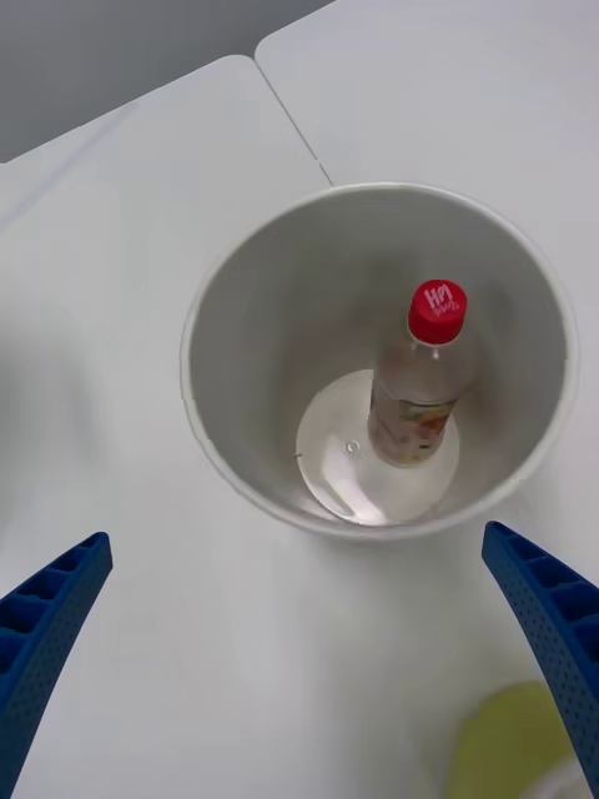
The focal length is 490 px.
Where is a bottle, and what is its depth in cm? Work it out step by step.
Position in the image: (414, 387)
Opposite edges: (382, 353), (461, 392)
Size in pixels = √((461 - 382)² + (392 - 353)²) = 88 px
True size ≈ 5.6 cm
Distance = focal length × true size / size in pixels = 490 × 5.6 / 88 = 31.2 cm
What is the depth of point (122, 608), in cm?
45.1
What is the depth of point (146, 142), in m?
0.65
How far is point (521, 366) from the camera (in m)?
0.29
